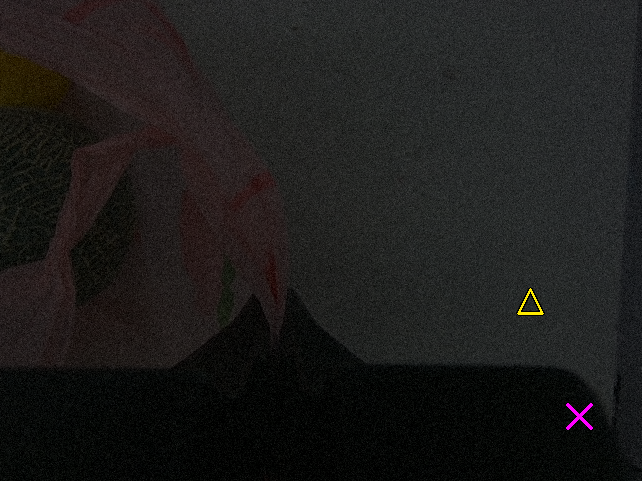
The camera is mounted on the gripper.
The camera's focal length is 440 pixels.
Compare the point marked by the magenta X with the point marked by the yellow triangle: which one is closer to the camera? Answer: the point marked by the magenta X
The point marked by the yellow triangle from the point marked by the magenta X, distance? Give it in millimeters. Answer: roughly 398 millimeters
